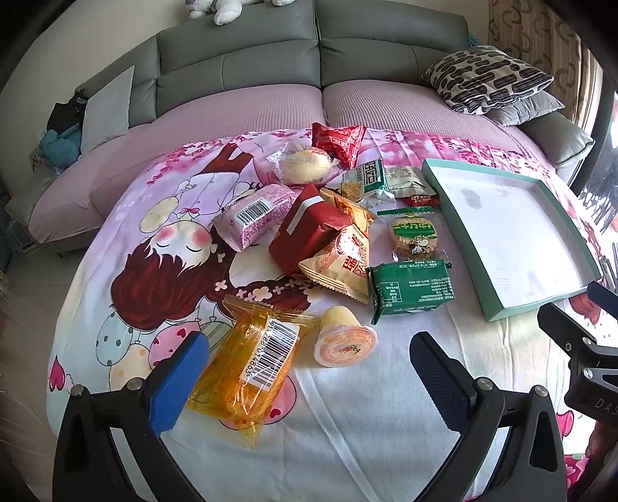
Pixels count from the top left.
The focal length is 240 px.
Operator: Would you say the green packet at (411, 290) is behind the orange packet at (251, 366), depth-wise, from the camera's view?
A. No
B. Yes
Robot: B
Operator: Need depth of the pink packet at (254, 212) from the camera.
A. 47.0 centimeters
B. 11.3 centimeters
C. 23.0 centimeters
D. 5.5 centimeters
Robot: C
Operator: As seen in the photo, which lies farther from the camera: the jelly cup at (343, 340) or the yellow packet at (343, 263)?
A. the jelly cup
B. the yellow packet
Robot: B
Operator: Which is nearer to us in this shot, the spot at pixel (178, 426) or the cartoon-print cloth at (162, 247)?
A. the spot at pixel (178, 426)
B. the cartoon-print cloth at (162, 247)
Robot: A
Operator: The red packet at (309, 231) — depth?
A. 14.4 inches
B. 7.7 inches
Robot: B
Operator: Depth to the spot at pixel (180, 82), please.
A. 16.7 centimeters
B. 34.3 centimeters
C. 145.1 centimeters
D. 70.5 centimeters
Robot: D
